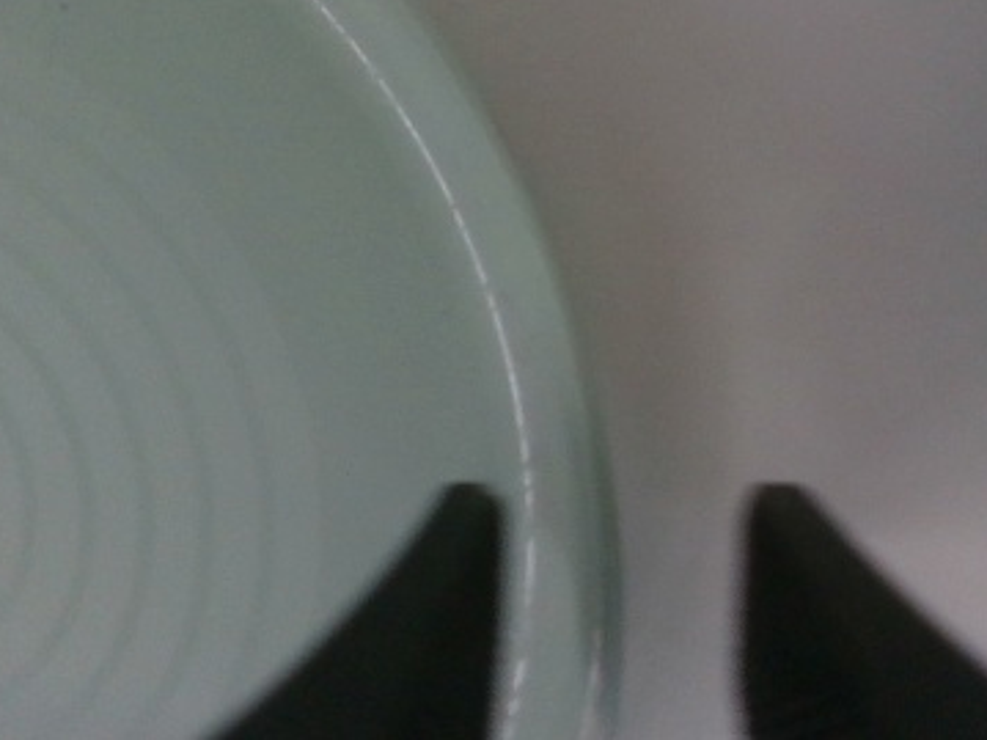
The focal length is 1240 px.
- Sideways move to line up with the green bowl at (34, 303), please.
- 6.7 centimetres left
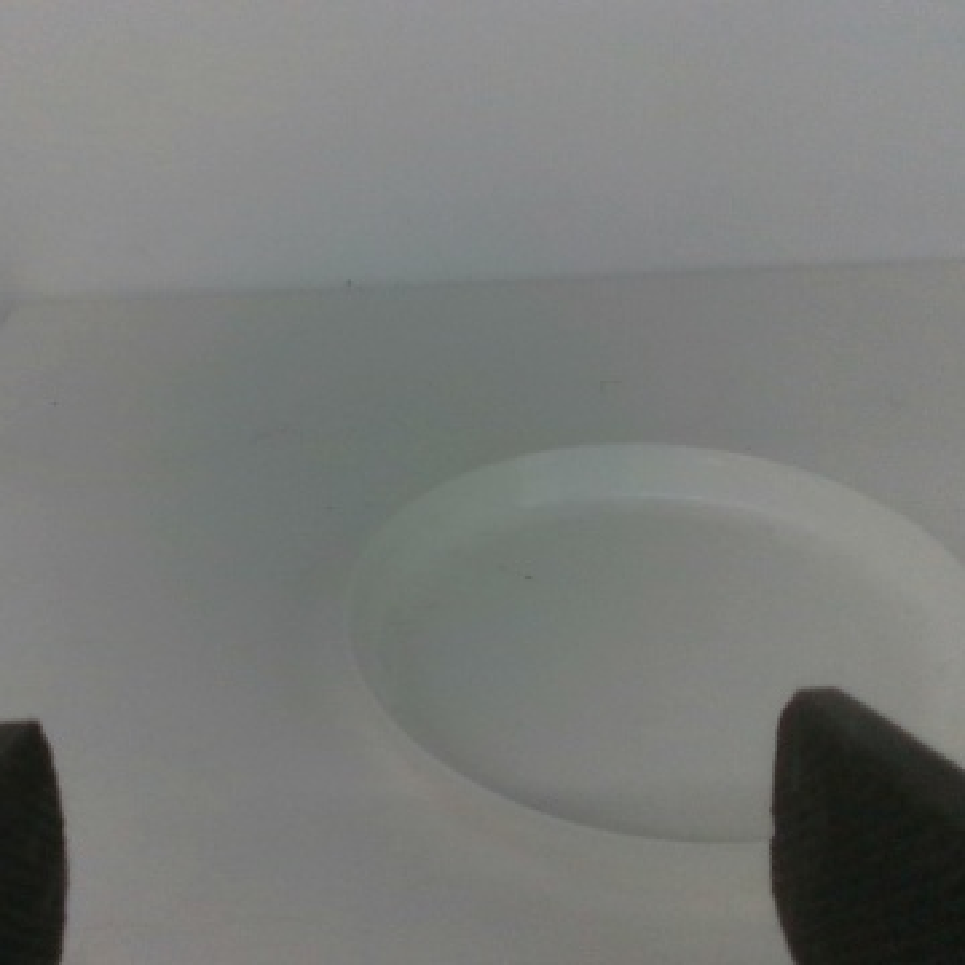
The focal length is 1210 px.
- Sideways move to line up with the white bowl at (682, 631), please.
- 8.9 centimetres right
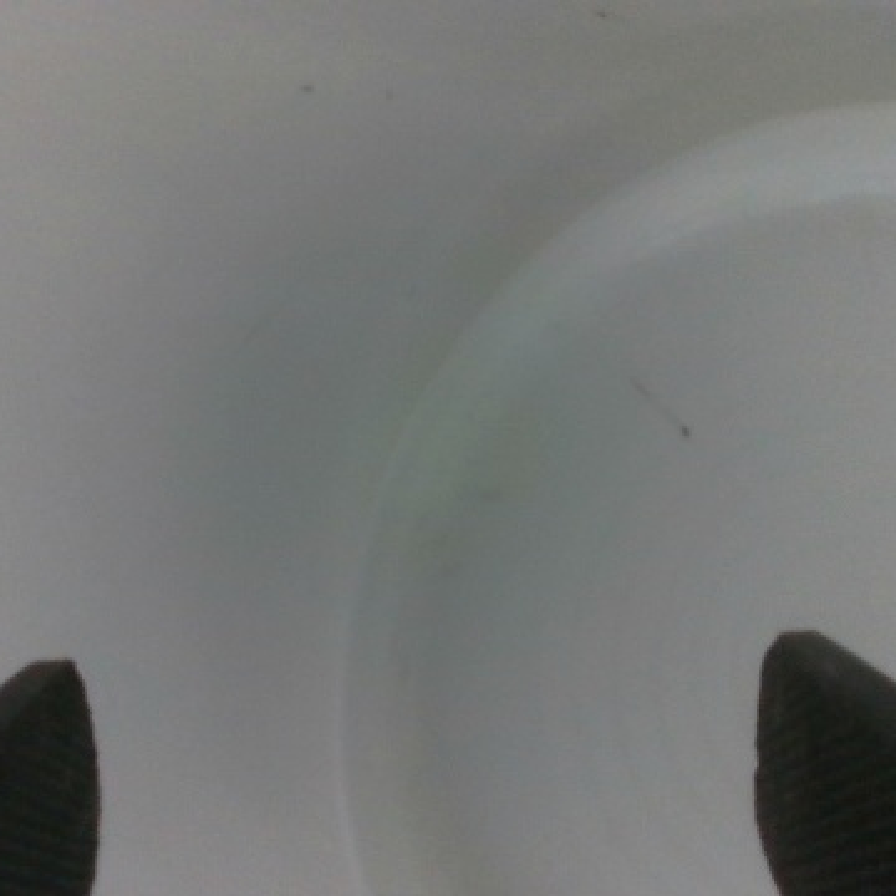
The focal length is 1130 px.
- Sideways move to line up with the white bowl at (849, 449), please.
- 7.5 centimetres right
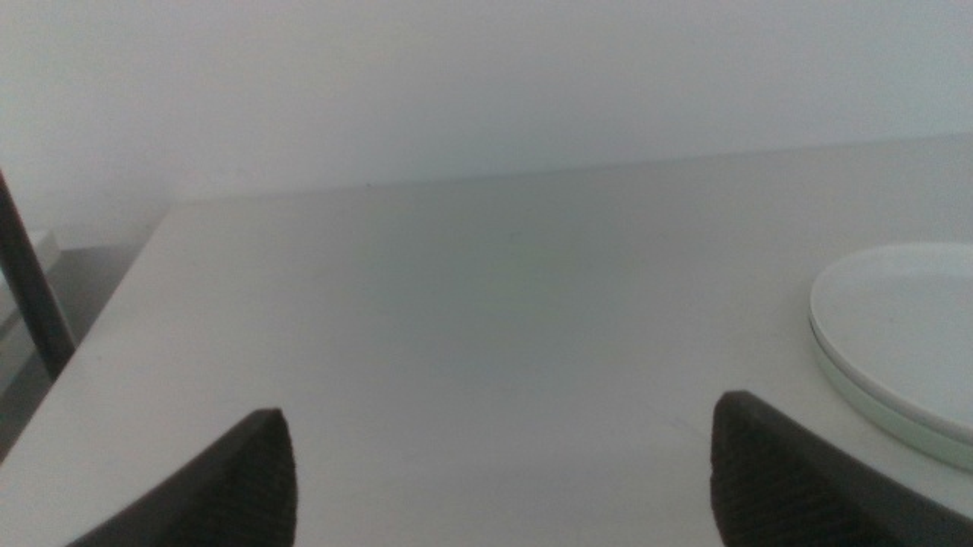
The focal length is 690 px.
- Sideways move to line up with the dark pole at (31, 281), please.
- 26.2 centimetres left
